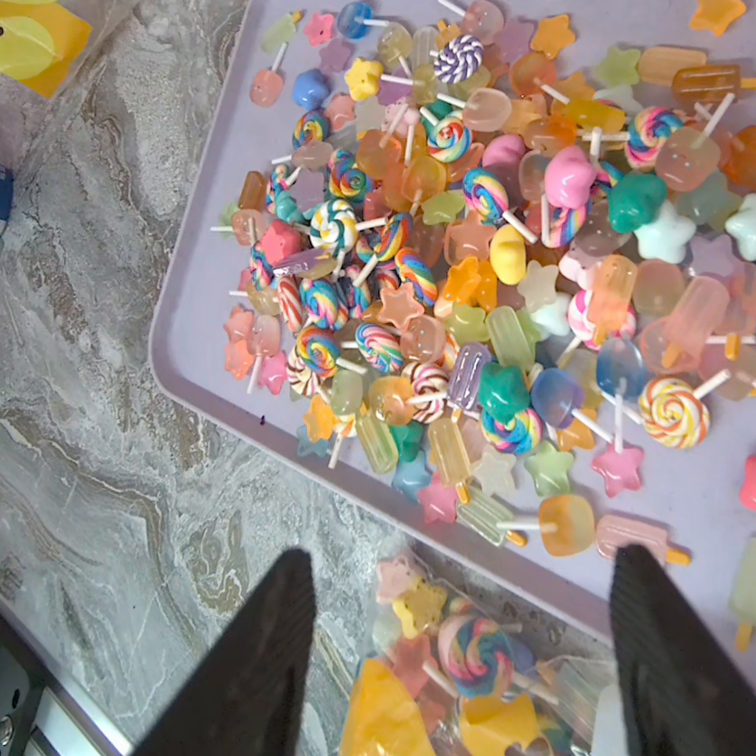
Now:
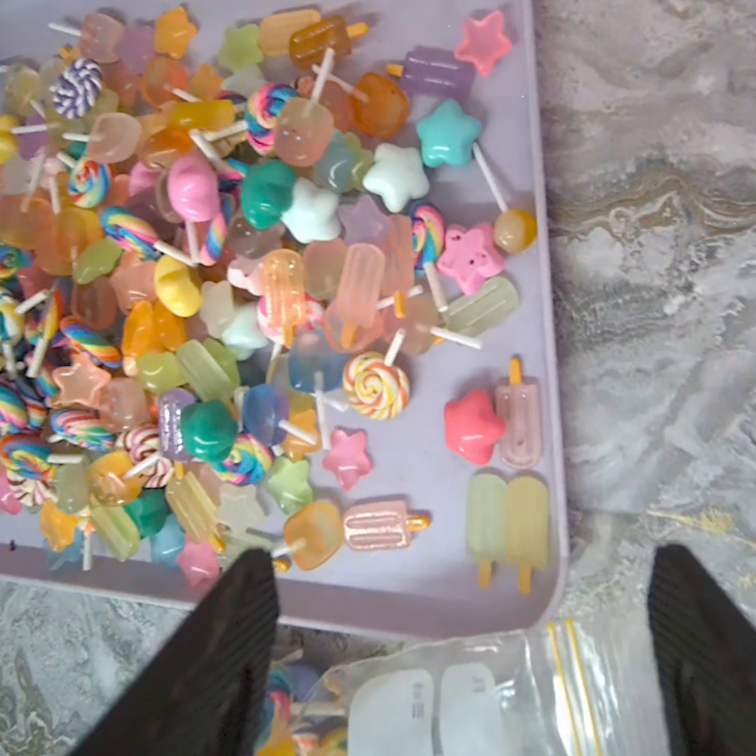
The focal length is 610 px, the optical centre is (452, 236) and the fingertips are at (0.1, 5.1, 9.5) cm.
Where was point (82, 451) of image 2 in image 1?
[368, 365]
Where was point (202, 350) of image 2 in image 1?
[515, 318]
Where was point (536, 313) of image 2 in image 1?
out of view
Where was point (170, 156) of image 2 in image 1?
[553, 142]
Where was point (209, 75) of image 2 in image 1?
[578, 82]
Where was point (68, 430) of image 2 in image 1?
[368, 342]
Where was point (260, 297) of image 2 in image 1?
[582, 292]
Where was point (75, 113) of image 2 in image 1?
[451, 79]
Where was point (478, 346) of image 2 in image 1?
out of view
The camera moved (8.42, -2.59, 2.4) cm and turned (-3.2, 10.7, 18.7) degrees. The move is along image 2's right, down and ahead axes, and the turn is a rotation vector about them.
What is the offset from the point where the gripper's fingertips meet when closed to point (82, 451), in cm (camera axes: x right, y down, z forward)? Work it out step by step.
Same point in image 1: (368, 365)
Lens distortion: small
With the camera's turn undone = (368, 365) rotated by (3.2, -10.7, -18.7) degrees = (294, 374)
Parallax in x = 294 - 82 = 212 px
Pixels from centre = 294 - 452 = -158 px
Depth = (focal length · move right - pixels from centre · move ahead) / parallax = (610 · 8.42 - (-158) · 2.4) / 212 = (5136.2 - (-379.2)) / 212 = 5515.4 / 212 = 26.0 cm
Right of the camera ≈ -15.8 cm
Down from the camera ≈ 8.6 cm
From the fingertips = (right, down, depth) - fingertips = (-15.8, 8.6, 26.0) - (0.1, 5.1, 9.5) = (-15.9, 3.5, 16.5) cm
If I closed now, would that point be between the fingertips? no
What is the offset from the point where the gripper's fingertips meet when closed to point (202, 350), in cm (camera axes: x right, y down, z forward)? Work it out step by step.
Same point in image 1: (515, 318)
Lens distortion: small
With the camera's turn undone = (515, 318) rotated by (3.2, -10.7, -18.7) degrees = (420, 278)
Parallax in x = 420 - 202 = 218 px
Pixels from centre = 420 - 452 = -32 px
Depth = (focal length · move right - pixels from centre · move ahead) / parallax = (610 · 8.42 - (-32) · 2.4) / 218 = (5136.2 - (-76.8)) / 218 = 5213 / 218 = 23.9 cm
Right of the camera ≈ -9.8 cm
Down from the camera ≈ 4.1 cm
From the fingertips = (right, down, depth) - fingertips = (-9.8, 4.1, 23.9) - (0.1, 5.1, 9.5) = (-9.9, -1.0, 14.4) cm
If I closed now, would that point be between the fingertips? no
